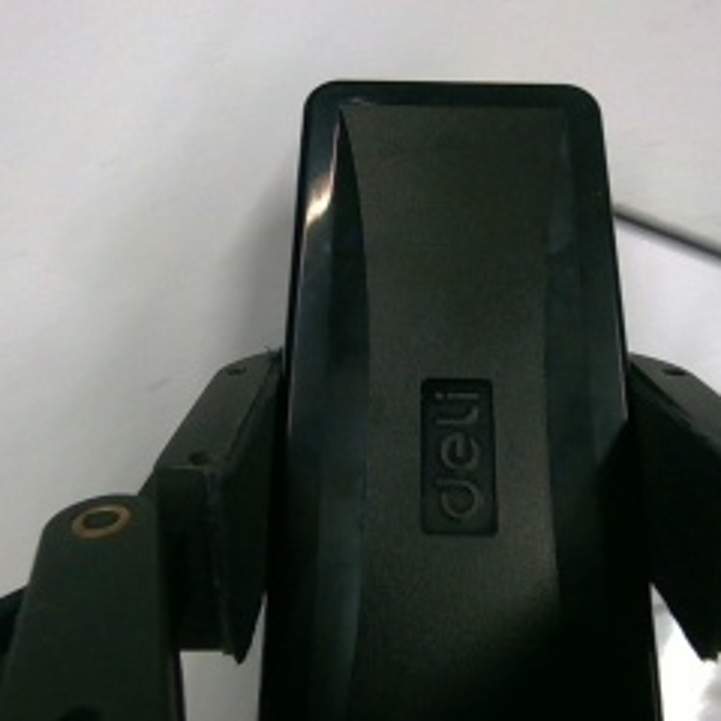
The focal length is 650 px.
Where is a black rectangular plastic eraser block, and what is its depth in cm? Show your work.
Position in the image: (461, 407)
Edges: (286, 401), (623, 401)
Span in the image = 623 − 286 = 337 px
True span ≈ 4.3 cm
Depth = focal length × true span / span in the image = 650 × 4.3 / 337 = 8.3 cm
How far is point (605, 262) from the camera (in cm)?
8.8
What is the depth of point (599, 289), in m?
0.087
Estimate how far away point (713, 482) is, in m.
0.067
